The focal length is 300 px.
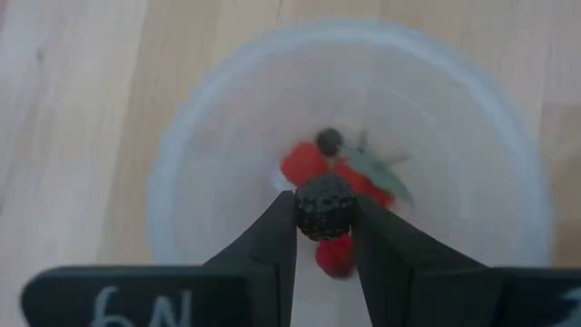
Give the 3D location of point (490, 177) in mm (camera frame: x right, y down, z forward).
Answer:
(107, 8, 156)

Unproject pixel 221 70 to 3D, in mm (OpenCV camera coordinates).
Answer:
(-40, -54, 172)

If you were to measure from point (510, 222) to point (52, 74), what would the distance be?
0.906ft

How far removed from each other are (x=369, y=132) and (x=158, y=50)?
0.437ft

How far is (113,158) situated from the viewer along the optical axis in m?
0.17

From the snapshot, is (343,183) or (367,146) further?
(367,146)

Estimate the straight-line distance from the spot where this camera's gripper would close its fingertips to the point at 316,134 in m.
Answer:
0.07

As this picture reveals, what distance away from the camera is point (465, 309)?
0.04m

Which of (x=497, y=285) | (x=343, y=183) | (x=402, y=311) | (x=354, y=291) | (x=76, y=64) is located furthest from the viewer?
(x=76, y=64)

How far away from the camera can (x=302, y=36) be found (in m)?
0.17

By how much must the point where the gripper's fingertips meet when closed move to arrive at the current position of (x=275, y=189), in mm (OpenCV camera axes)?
(-19, -4, 54)

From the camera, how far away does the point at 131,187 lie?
6.68 inches

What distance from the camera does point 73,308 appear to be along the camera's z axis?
0.04 meters

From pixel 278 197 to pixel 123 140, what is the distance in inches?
4.76

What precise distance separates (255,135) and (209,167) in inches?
1.25

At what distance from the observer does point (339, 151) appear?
6.19 inches

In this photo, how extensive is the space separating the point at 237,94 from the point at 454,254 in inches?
5.44

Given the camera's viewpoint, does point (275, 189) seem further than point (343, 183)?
Yes

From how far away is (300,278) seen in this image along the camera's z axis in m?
0.16

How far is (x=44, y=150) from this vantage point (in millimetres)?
176

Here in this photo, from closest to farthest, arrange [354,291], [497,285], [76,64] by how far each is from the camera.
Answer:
1. [497,285]
2. [354,291]
3. [76,64]

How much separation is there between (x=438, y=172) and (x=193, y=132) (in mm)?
138

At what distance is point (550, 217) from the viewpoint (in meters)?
0.15

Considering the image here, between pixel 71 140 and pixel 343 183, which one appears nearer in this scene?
pixel 343 183

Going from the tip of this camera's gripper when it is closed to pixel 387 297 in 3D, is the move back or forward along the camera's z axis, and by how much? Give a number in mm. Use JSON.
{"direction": "back", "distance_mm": 40}

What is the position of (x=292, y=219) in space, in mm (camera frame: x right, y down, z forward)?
(1, 18, 92)

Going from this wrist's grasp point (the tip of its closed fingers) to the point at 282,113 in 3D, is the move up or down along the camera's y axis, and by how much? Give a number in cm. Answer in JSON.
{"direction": "up", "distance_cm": 4.6}
